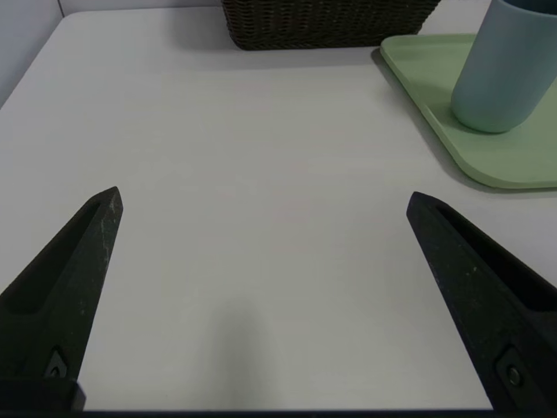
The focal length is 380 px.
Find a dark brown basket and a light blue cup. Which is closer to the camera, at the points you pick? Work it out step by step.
Dark brown basket: at (270, 24), depth ~ 43.7 cm
Light blue cup: at (533, 31), depth ~ 27.1 cm
Comparison: 27.1 < 43.7
Answer: light blue cup
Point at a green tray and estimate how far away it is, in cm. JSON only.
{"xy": [549, 154], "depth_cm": 31.8}
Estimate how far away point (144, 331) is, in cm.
22.2
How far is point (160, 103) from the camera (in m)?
0.393
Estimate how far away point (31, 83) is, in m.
0.431
